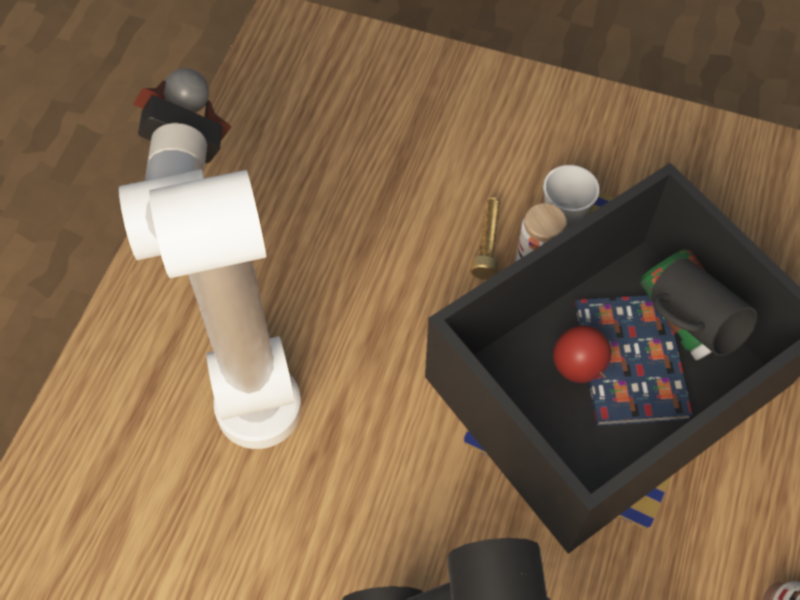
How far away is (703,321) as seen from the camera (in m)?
1.315

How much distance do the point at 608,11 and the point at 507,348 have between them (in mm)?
1747

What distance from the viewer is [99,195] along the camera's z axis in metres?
2.645

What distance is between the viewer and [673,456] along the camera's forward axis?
128.4 centimetres

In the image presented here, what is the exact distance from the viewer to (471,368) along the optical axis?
128.5cm

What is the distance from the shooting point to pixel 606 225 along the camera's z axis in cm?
142.2

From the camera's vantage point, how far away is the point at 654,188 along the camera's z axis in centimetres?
143.0

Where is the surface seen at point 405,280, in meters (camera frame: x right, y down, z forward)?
(0.008, -0.028, 1.543)

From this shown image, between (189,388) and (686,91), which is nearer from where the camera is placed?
(189,388)

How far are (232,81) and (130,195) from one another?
1.903ft

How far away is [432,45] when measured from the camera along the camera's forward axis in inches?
69.26

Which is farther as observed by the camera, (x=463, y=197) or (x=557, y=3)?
(x=557, y=3)

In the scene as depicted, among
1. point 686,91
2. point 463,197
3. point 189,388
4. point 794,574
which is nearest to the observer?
point 794,574

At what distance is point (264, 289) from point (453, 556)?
635mm

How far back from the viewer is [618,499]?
1.269 meters

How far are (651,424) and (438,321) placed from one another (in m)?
0.338

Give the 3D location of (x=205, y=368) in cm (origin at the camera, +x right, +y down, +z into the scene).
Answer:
(-26.5, 9.3, 147.4)
